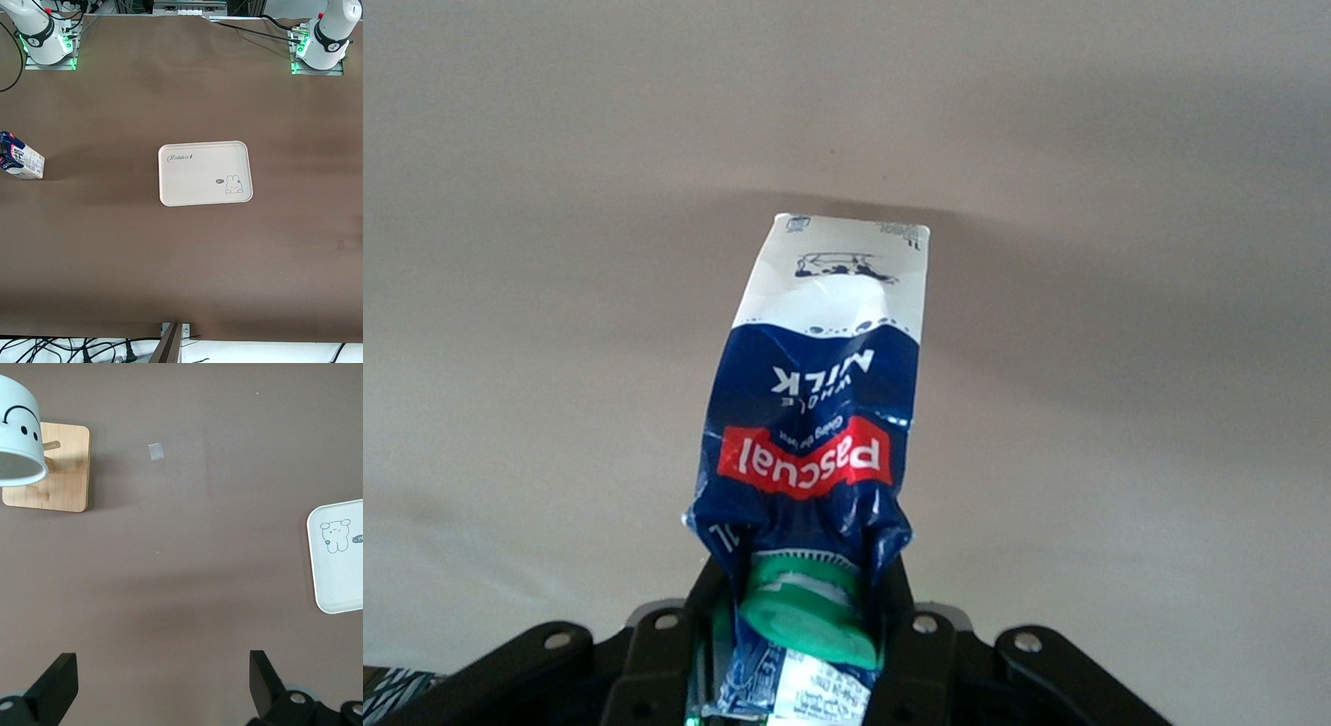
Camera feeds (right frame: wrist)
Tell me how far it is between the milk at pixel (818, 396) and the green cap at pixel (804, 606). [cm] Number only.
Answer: 6.0
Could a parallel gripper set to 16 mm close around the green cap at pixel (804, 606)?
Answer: Nope.
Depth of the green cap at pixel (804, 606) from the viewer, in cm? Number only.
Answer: 12.8
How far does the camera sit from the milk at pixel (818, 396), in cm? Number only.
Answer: 16.9
